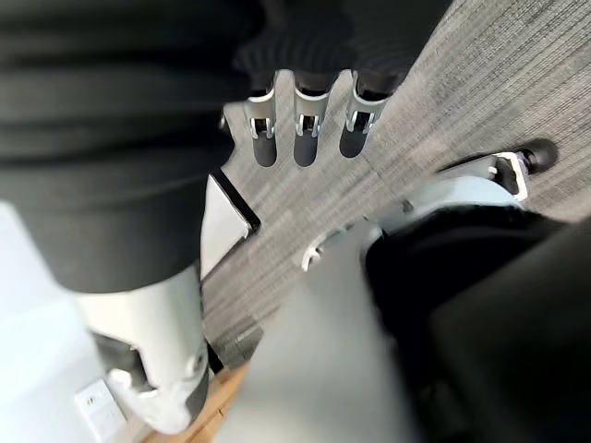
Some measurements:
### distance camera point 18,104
Roughly 3.9 centimetres.

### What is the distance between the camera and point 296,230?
Roughly 73.6 centimetres.

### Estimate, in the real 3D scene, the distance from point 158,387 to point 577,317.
Roughly 10.9 centimetres.

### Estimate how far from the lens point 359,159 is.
Roughly 60.7 centimetres.

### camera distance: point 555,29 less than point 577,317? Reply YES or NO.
NO.

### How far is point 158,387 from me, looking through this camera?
Roughly 7.4 centimetres.

